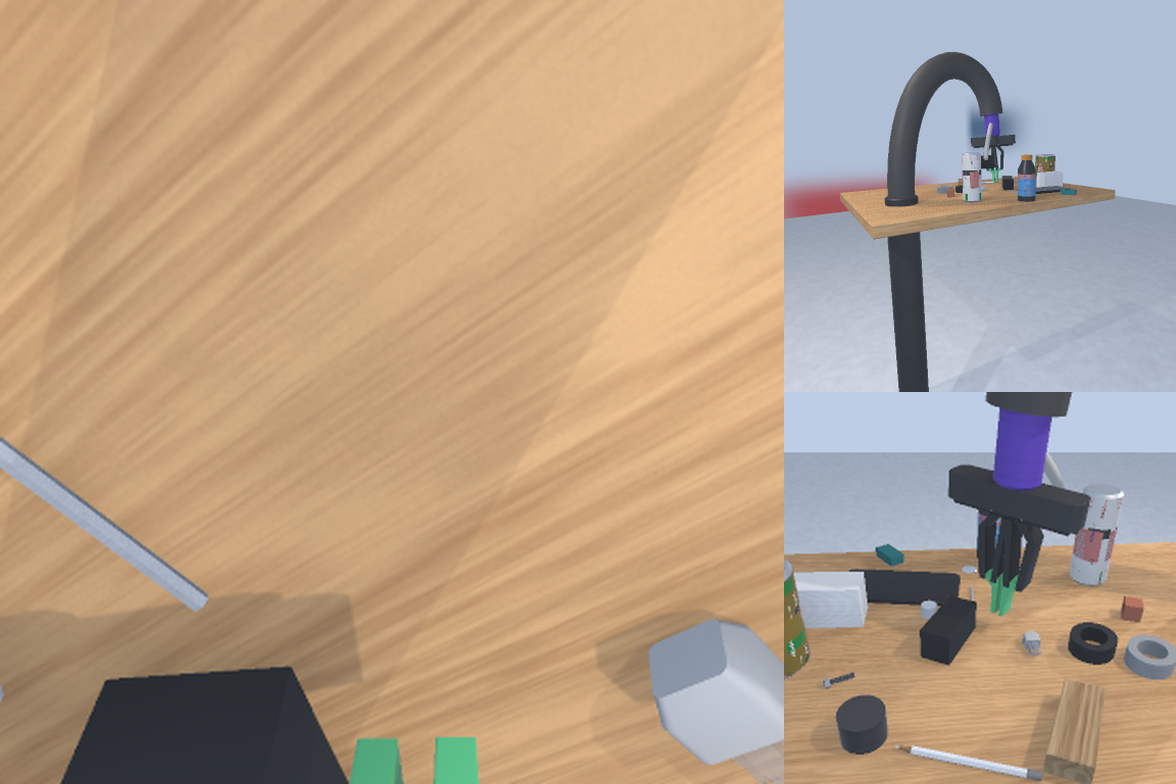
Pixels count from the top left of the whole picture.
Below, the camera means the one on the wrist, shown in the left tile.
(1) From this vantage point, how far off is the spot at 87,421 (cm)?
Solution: 13 cm
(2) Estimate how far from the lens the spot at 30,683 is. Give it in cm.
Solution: 17 cm
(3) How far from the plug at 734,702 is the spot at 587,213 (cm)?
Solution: 8 cm
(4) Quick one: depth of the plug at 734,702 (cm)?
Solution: 13 cm
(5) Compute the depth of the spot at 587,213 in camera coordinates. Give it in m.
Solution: 0.10 m
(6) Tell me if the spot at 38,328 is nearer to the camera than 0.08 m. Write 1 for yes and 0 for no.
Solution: 0
